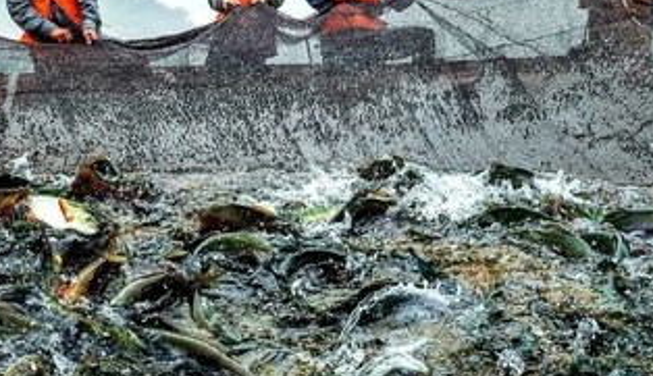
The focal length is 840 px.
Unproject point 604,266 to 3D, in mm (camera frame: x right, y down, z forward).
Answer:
(1498, 425, 4630)

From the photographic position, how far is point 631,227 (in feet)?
17.5

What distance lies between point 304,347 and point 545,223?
2.17m

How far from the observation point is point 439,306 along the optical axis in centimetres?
403

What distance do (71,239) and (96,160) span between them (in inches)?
61.8

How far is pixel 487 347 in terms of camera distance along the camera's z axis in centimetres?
363

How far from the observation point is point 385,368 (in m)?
3.29

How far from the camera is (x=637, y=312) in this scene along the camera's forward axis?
4.02 m

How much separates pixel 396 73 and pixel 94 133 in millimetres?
2653

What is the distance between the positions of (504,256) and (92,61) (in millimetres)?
4025

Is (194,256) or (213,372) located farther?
(194,256)

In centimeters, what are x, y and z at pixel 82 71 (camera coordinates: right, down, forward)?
(-209, -99, 709)

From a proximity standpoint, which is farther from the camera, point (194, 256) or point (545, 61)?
point (545, 61)

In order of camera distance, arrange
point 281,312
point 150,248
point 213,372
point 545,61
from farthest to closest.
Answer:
point 545,61 → point 150,248 → point 281,312 → point 213,372

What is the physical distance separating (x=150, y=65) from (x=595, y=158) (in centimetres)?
378

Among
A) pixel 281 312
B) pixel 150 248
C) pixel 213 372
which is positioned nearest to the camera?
pixel 213 372

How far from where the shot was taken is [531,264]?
15.6 ft

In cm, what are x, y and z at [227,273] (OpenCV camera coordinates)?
(-54, 46, 459)

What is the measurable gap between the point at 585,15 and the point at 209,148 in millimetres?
3327

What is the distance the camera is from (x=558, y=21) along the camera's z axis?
7.13 m

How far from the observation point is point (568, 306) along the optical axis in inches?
161

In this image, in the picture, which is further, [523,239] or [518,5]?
[518,5]

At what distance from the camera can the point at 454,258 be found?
495 centimetres
